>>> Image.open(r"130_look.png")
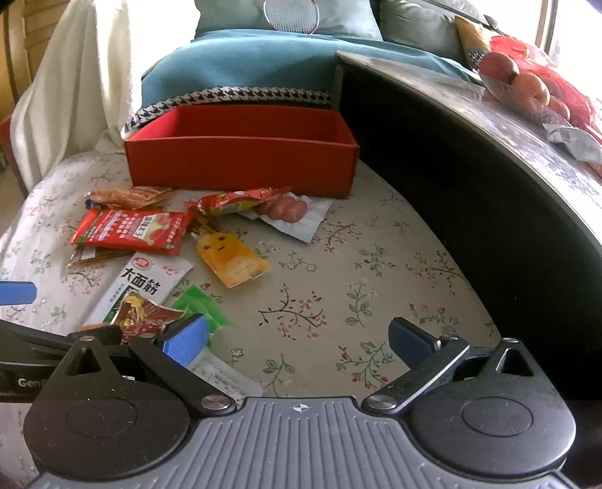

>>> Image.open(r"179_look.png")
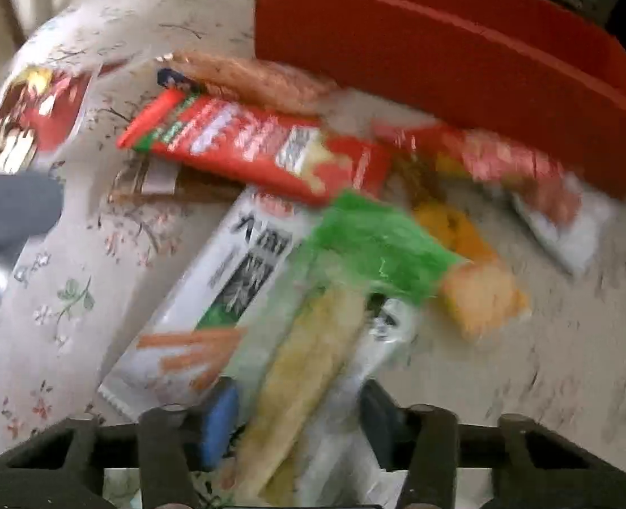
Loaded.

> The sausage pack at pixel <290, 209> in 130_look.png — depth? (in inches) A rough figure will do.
Around 11 inches
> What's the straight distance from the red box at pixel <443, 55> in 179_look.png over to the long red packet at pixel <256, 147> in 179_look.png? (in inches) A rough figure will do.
Around 5 inches
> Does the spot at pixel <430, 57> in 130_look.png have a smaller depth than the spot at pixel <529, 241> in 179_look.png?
No
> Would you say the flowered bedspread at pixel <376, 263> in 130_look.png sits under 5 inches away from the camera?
No
